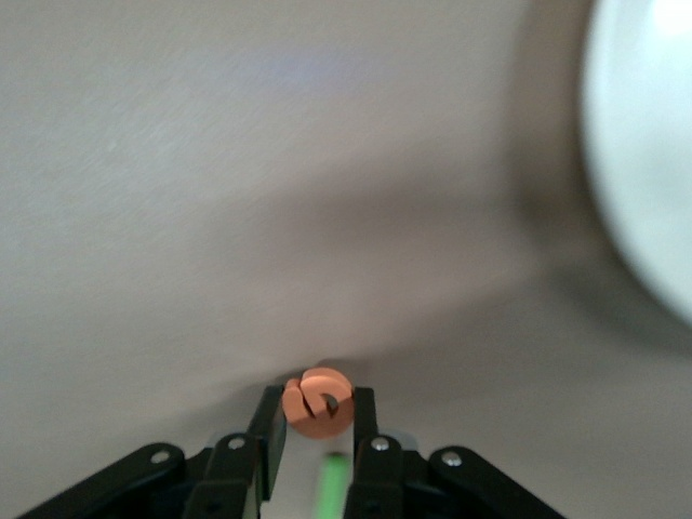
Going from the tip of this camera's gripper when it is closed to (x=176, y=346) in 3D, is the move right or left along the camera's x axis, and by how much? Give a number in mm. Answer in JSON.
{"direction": "left", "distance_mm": 57}

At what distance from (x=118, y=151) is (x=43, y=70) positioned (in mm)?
35

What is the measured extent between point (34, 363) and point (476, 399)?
0.180 metres

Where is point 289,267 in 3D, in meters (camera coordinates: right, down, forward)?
(-0.023, 0.002, 0.160)

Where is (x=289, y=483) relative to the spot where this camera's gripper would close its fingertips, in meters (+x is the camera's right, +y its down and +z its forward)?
(-0.015, 0.036, 0.016)

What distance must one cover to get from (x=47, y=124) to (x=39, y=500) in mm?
156

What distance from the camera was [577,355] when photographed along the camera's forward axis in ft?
0.558

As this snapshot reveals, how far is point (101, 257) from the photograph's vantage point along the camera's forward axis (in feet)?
0.516

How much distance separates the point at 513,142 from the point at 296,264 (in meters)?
0.091

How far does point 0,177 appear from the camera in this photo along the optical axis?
151mm

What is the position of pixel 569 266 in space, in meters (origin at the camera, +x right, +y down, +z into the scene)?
(0.086, 0.002, 0.162)

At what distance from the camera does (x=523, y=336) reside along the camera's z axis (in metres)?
0.168

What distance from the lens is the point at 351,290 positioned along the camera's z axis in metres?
0.162

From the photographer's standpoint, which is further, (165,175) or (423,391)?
(423,391)

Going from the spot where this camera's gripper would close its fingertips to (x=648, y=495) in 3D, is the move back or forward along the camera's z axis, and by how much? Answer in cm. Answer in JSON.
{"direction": "forward", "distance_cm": 2.2}

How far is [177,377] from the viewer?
16.8cm

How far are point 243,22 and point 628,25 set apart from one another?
0.417 ft

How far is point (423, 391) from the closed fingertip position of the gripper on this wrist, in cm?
4.3

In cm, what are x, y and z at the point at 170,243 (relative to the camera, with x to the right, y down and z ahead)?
(-6.7, -0.7, 15.7)

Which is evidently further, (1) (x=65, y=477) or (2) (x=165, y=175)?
(1) (x=65, y=477)

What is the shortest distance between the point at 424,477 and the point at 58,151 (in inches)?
6.39

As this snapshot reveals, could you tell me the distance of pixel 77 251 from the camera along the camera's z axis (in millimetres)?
157

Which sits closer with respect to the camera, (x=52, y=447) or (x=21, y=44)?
(x=21, y=44)

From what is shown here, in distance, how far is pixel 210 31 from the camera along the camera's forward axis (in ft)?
0.466

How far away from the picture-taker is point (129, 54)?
0.469 feet
